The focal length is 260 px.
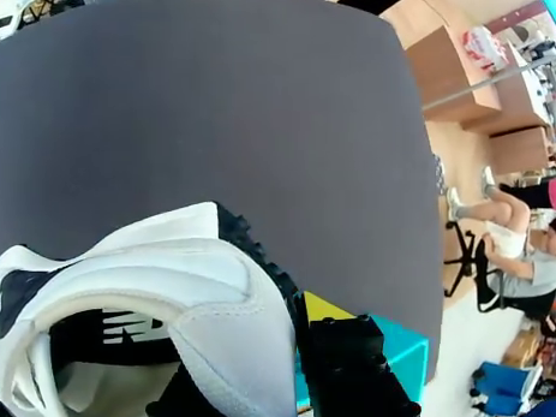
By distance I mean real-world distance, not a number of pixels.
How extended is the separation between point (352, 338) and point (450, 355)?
2.527 metres

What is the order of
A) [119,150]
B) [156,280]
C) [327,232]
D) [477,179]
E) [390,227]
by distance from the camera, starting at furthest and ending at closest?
1. [477,179]
2. [390,227]
3. [327,232]
4. [119,150]
5. [156,280]

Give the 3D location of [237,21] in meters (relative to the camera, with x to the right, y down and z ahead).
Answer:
(-0.075, -0.328, 0.354)

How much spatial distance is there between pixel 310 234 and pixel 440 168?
1523mm

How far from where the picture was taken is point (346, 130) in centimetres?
41.2

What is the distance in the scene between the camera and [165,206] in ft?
1.050

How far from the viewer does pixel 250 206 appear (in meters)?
0.357

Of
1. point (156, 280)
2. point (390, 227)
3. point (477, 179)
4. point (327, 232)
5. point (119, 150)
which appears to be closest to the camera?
point (156, 280)

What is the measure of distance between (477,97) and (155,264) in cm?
182.7

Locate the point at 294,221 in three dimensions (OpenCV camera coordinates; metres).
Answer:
(0.025, 0.020, 0.377)

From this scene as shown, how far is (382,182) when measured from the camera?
0.433 m

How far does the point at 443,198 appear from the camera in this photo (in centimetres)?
156.1

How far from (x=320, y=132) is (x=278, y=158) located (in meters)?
0.086

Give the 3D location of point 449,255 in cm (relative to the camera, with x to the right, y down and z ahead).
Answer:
(128.4, 37.0, 157.4)

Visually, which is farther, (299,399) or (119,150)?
(119,150)

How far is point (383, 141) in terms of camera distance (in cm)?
43.9

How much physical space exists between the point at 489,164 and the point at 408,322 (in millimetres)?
2429

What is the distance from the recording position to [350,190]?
41.0cm

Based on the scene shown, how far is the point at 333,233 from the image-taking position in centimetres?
39.7

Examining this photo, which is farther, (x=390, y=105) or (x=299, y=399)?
(x=390, y=105)

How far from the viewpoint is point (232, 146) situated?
351 millimetres

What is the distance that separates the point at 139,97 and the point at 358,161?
368 mm
